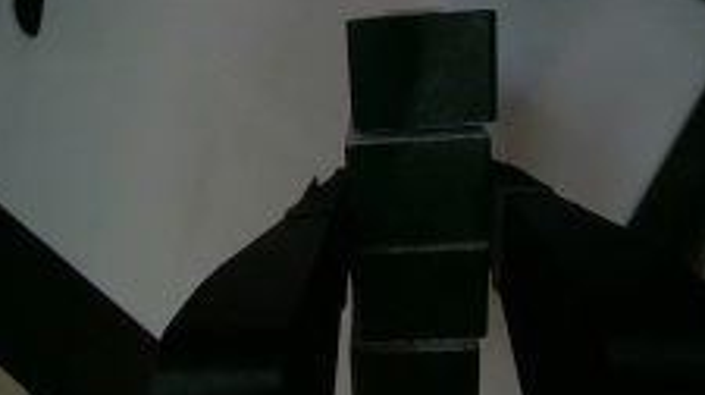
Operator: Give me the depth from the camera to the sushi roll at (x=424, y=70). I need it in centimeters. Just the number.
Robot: 12.0
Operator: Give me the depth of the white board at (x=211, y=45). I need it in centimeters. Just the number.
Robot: 26.9
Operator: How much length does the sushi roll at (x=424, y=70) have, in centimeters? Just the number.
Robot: 3.5
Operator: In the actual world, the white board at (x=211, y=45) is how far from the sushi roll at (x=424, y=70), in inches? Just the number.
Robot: 7.3
